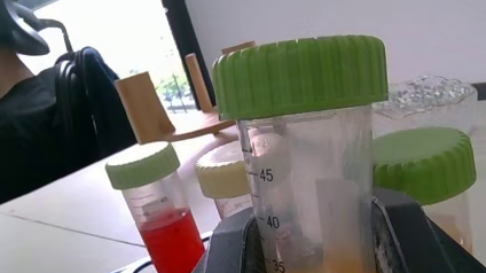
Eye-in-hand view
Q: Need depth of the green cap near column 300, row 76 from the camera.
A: 7.6 cm
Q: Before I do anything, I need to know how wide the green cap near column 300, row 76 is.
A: 1.2 cm
